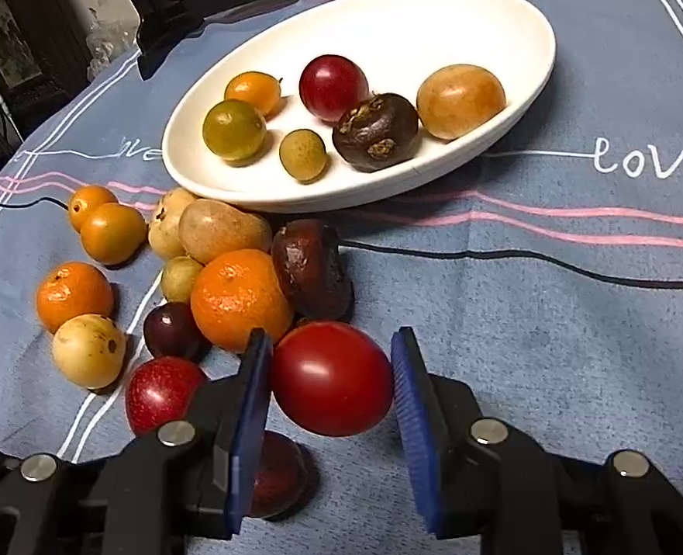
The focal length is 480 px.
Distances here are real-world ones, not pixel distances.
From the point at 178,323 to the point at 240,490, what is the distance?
0.14m

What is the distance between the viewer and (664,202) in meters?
0.17

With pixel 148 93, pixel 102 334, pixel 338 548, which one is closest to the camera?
pixel 338 548

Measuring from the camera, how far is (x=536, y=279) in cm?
17.0

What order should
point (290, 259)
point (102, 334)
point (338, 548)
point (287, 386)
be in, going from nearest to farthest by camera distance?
point (287, 386), point (338, 548), point (290, 259), point (102, 334)

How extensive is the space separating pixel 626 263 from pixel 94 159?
0.42m

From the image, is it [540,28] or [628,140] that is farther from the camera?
[540,28]

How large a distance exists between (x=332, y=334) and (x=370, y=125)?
14.2 cm

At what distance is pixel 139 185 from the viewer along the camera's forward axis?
1.063 ft

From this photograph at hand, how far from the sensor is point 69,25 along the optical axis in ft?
4.16

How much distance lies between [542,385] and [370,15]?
31.6 cm

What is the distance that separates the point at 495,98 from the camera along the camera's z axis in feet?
0.69

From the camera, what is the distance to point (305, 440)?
0.561 ft

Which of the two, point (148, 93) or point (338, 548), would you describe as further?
point (148, 93)

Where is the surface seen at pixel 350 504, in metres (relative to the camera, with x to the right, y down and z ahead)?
(0.003, 0.077, 0.148)

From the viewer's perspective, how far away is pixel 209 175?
27.4 cm

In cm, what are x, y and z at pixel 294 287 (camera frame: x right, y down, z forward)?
(-1.8, 0.4, 18.2)

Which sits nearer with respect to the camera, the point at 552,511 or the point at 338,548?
the point at 552,511

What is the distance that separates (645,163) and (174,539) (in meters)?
0.23

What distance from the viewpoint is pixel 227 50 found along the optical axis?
42.9cm

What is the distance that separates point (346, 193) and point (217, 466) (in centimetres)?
14.1

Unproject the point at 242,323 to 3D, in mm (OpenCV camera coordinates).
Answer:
(-39, 18, 185)

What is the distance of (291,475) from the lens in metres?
0.15
